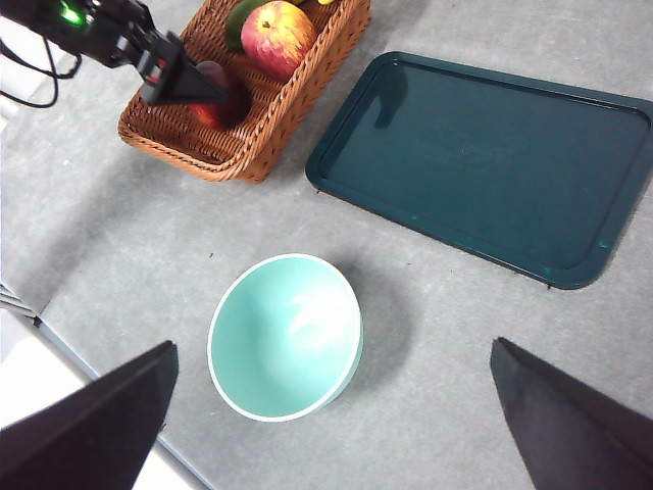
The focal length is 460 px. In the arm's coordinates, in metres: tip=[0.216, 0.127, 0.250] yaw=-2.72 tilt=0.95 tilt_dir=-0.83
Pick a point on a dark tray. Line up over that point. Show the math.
Dark tray: at (490, 164)
Where the gripper would land: (467, 446)
Offset right in the picture ≈ 0.048 m
Offset up in the picture ≈ 0.209 m
Picture right, in the arm's axes = (cos(yaw), sin(yaw)) = (cos(-2.72), sin(-2.72)) = (-0.912, -0.409)
Picture up, in the arm's axes = (-sin(yaw), cos(yaw)) = (0.409, -0.912)
Move = offset right × picture right + offset up × picture up = 0.048 × (-0.912, -0.409) + 0.209 × (0.409, -0.912) = (0.042, -0.210) m
Goal = tip + move = (0.216, 0.127) + (0.042, -0.210) = (0.258, -0.083) m
Distance to move = √(0.042² + (-0.210)²) = 0.214 m
Lined up before moving (within 0.02 m)? 0.214 ≥ 0.02, so no
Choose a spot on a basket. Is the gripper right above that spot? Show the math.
Basket: at (219, 153)
Where the gripper would land: (467, 446)
Offset right in the picture ≈ -0.218 m
Offset up in the picture ≈ 0.291 m
Picture right, in the arm's axes = (cos(yaw), sin(yaw)) = (cos(-2.72), sin(-2.72)) = (-0.912, -0.409)
Picture up, in the arm's axes = (-sin(yaw), cos(yaw)) = (0.409, -0.912)
Move = offset right × picture right + offset up × picture up = -0.218 × (-0.912, -0.409) + 0.291 × (0.409, -0.912) = (0.318, -0.176) m
Goal = tip + move = (0.216, 0.127) + (0.318, -0.176) = (0.534, -0.049) m
Distance to move = √(0.318² + (-0.176)²) = 0.363 m
Lined up (within 0.02 m)? 0.363 ≥ 0.02, so no
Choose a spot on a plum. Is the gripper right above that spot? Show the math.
Plum: at (234, 107)
Where the gripper would land: (467, 446)
Offset right in the picture ≈ -0.188 m
Offset up in the picture ≈ 0.323 m
Picture right, in the arm's axes = (cos(yaw), sin(yaw)) = (cos(-2.72), sin(-2.72)) = (-0.912, -0.409)
Picture up, in the arm's axes = (-sin(yaw), cos(yaw)) = (0.409, -0.912)
Move = offset right × picture right + offset up × picture up = -0.188 × (-0.912, -0.409) + 0.323 × (0.409, -0.912) = (0.304, -0.218) m
Goal = tip + move = (0.216, 0.127) + (0.304, -0.218) = (0.520, -0.091) m
Distance to move = √(0.304² + (-0.218)²) = 0.374 m
Lined up (within 0.02 m)? 0.374 ≥ 0.02, so no
